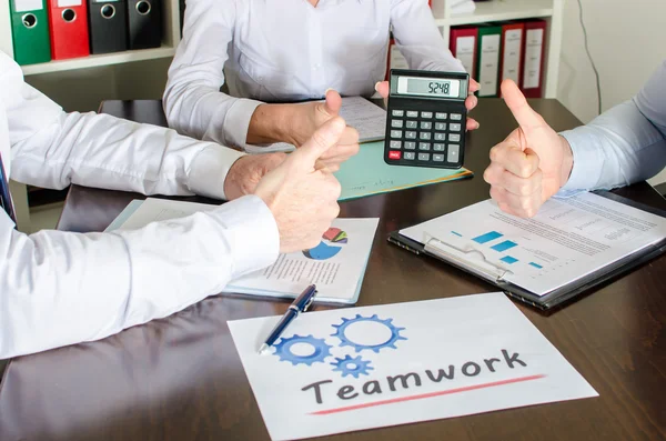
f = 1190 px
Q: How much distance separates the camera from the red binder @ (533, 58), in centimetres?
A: 273.9 cm.
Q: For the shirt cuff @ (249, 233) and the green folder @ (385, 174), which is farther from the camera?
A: My answer is the green folder.
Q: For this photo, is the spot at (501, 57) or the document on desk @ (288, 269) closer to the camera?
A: Should be the document on desk @ (288, 269).
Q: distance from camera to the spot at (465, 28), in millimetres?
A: Roughly 2668 mm from the viewpoint.
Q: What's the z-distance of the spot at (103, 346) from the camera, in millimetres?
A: That's 1229 mm.
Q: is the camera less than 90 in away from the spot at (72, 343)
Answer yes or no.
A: yes
